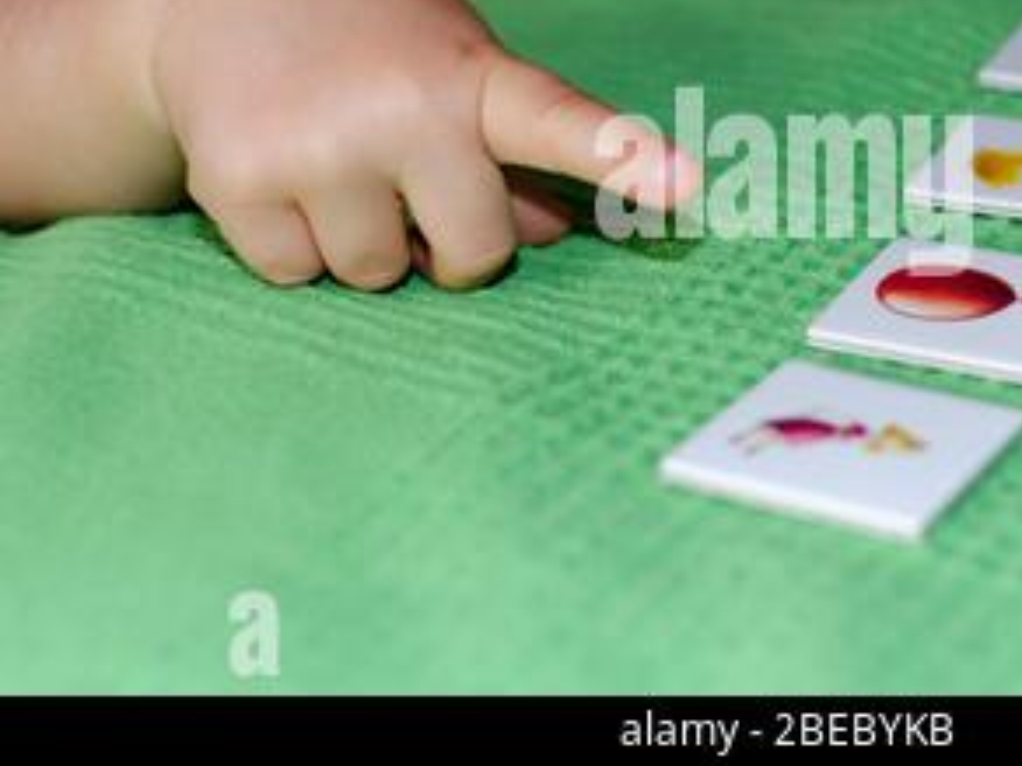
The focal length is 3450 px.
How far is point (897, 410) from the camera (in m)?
0.55
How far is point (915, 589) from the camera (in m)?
0.51
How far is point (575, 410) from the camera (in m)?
0.56
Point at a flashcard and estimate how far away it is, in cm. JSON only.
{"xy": [845, 449], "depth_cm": 53.9}
